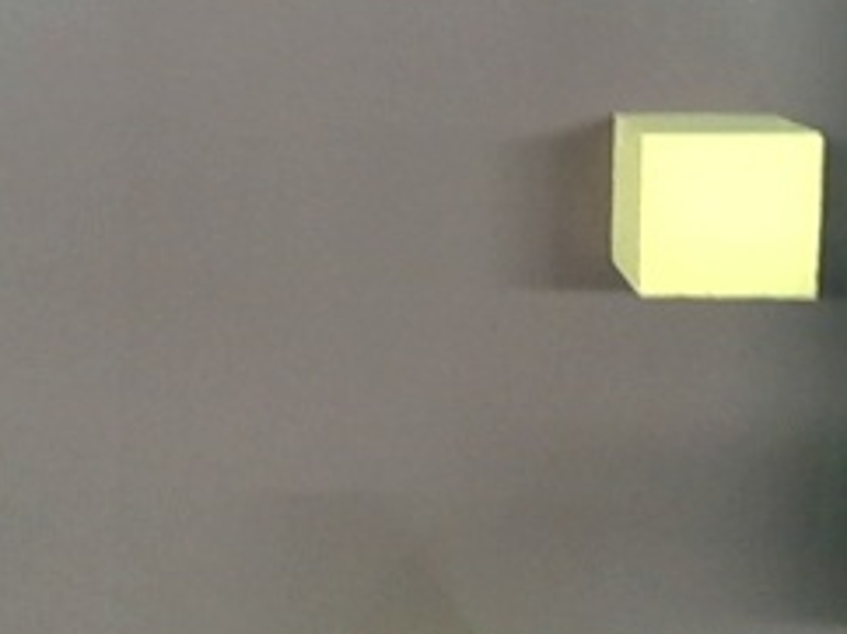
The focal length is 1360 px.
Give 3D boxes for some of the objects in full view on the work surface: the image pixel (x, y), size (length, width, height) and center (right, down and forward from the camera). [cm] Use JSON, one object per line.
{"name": "yellow cube", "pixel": [701, 204], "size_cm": [6.9, 6.3, 6.2], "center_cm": [10.4, -4.6, 51.1]}

